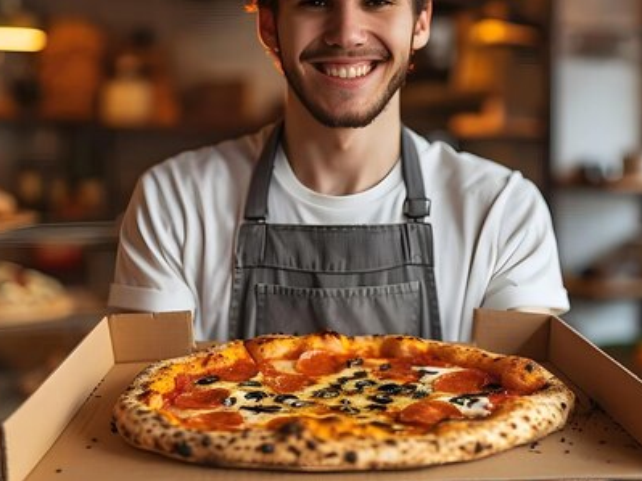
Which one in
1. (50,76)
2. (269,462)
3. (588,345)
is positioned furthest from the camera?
(50,76)

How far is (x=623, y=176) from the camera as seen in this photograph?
5798 millimetres

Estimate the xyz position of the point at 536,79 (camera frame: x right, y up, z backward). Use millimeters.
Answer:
(1295, 966, -6003)

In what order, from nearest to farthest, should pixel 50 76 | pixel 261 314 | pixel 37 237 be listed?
pixel 261 314
pixel 37 237
pixel 50 76

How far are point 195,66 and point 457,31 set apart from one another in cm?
160

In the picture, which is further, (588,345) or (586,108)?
(586,108)

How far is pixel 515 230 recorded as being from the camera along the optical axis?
2.19 meters

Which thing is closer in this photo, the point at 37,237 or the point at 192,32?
the point at 37,237

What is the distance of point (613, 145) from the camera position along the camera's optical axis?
244 inches

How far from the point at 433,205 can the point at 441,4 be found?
13.6 ft

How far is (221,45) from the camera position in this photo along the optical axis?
19.7 feet

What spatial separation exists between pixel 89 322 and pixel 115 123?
5.08ft

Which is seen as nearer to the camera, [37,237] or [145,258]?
[145,258]

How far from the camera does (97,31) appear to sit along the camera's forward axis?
564 cm

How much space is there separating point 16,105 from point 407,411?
4175 millimetres

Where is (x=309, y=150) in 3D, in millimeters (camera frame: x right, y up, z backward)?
(-25, 199, -2227)

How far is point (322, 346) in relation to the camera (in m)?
2.03

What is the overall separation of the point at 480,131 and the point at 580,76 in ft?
2.65

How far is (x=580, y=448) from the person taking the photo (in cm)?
152

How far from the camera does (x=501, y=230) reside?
86.2 inches

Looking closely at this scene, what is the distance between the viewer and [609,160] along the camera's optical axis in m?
6.17

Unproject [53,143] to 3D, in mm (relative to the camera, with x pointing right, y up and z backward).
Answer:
(-1461, 529, -5562)

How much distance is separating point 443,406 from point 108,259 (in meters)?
3.28
